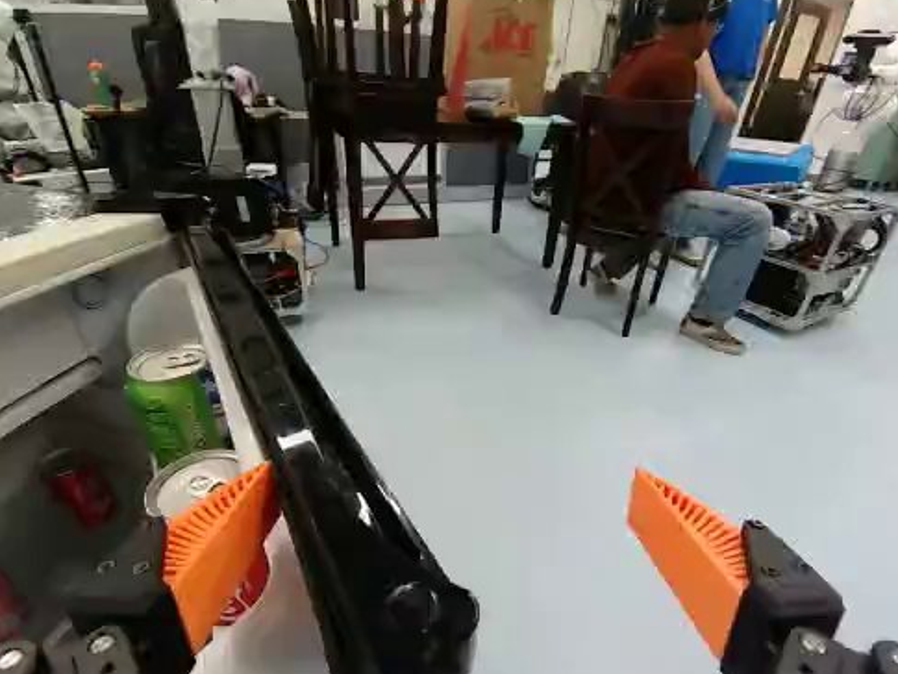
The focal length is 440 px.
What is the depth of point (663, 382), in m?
1.683
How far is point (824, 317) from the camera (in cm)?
221.2
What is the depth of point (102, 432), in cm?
60.9
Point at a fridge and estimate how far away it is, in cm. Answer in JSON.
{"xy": [4, 302], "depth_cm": 30.3}
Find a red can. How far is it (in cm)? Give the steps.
Location: (74, 480)
Opposite edges: (48, 455), (110, 516)
Apparent span = √((110 − 48)² + (516 − 455)²) = 87 px
Real span ≈ 10.6 cm
Depth = focal length × real span ÷ apparent span = 440 × 10.6 ÷ 87 = 53.6 cm
